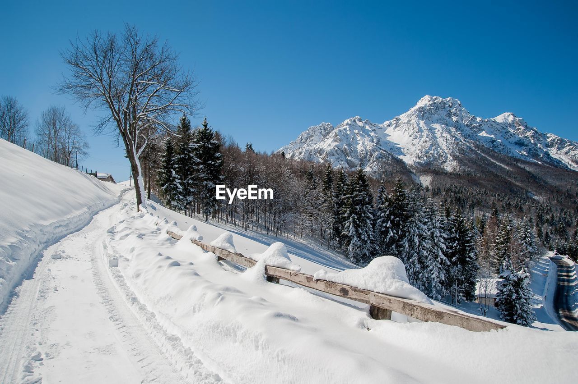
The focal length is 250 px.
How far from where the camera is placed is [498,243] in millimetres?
49406

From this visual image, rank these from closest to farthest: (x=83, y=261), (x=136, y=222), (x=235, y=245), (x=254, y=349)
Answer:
(x=254, y=349) → (x=83, y=261) → (x=136, y=222) → (x=235, y=245)

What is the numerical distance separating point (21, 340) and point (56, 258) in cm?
432

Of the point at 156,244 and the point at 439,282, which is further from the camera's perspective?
the point at 439,282

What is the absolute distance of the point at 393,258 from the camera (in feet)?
11.5

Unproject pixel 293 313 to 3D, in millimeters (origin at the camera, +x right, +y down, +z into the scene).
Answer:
(69, 1787, 3678)

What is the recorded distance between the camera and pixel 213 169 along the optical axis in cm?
3269

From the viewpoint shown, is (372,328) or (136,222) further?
(136,222)

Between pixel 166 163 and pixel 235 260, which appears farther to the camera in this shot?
pixel 166 163

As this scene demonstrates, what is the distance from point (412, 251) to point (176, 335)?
109 feet

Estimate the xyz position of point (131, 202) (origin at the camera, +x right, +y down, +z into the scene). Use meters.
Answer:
(-14.91, 0.96, 23.75)

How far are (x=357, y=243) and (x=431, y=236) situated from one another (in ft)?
29.3

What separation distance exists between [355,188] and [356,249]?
8400mm

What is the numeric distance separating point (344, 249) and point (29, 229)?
1352 inches

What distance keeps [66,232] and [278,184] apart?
32166 mm

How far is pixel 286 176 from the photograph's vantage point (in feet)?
140

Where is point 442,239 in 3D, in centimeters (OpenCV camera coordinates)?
(1894, 581, 3097)

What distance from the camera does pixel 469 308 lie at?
35000mm

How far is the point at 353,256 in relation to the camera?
3497cm

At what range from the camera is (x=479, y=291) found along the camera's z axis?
42344mm

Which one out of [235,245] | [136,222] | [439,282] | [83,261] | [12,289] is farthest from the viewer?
[439,282]

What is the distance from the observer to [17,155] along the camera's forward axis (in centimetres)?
1761

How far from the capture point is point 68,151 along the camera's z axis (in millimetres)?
48000
